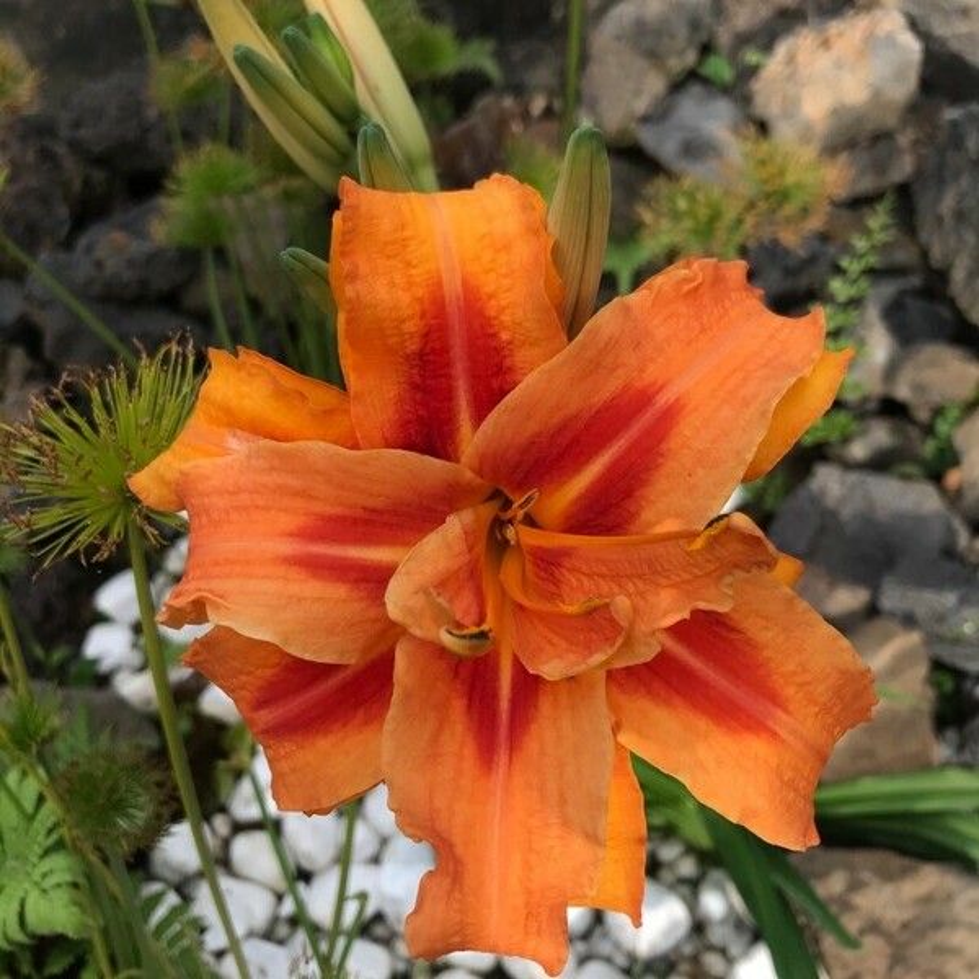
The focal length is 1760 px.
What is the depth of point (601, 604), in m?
0.321
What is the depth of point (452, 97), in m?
1.071
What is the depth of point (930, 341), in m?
0.979
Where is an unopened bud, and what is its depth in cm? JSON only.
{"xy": [581, 224], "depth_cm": 34.1}
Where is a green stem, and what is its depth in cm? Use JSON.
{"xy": [287, 875], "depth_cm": 50.4}
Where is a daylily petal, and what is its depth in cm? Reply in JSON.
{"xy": [650, 407], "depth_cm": 32.7}
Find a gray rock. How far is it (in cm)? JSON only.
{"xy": [865, 524], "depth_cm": 88.8}
